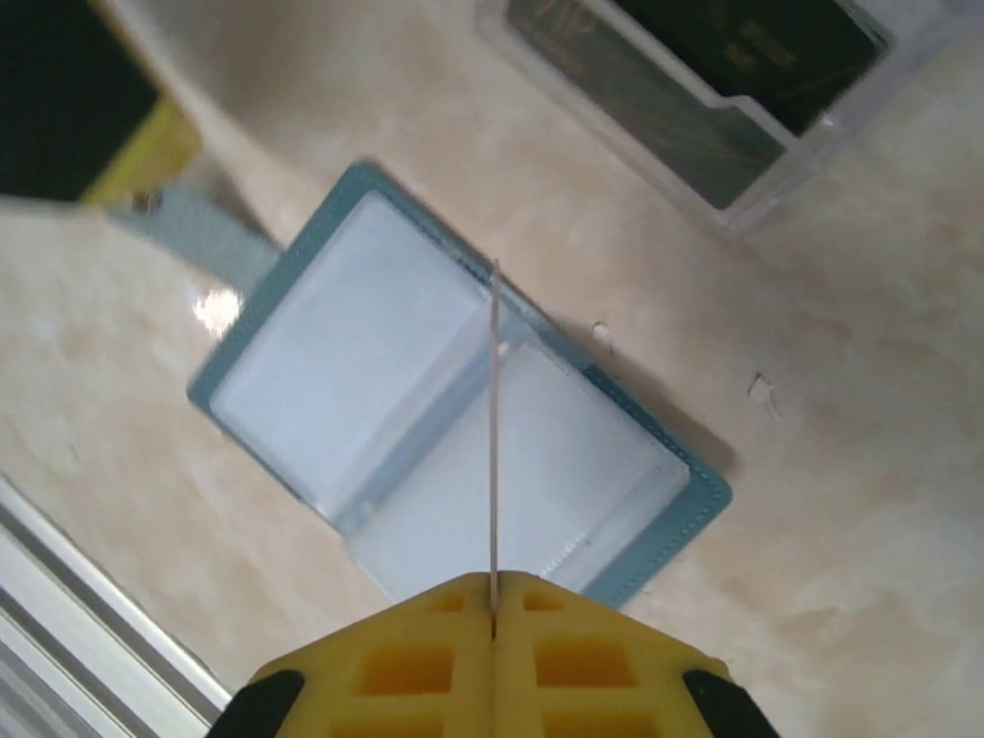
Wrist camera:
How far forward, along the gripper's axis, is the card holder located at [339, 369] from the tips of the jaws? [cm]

11.2

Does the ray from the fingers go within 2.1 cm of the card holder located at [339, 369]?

Nope.

